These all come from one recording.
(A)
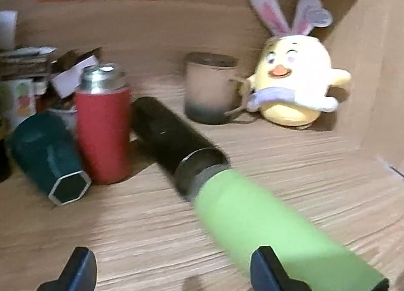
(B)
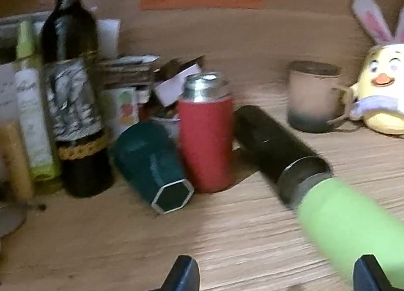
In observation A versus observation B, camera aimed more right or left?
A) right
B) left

A

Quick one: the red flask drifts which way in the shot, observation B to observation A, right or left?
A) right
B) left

B

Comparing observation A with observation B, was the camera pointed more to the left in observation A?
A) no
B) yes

A

